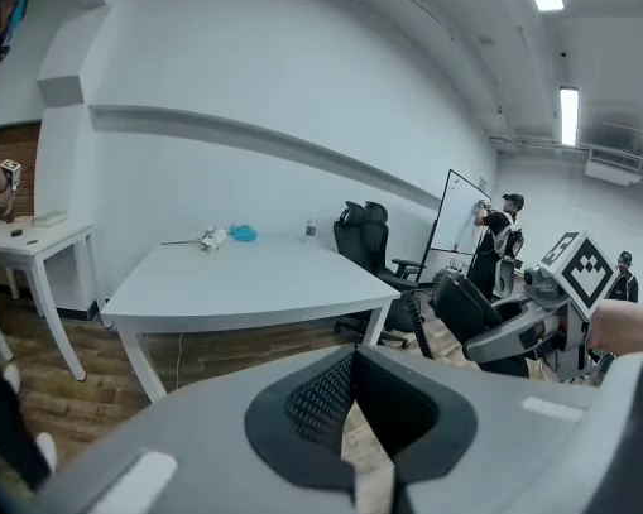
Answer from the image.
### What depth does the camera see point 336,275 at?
Around 0.84 m.

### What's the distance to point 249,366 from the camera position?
Around 1.10 m.

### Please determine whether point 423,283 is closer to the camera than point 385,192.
No.

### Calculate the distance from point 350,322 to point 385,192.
Around 1.37 m.

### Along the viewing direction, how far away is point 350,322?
Around 1.53 m.

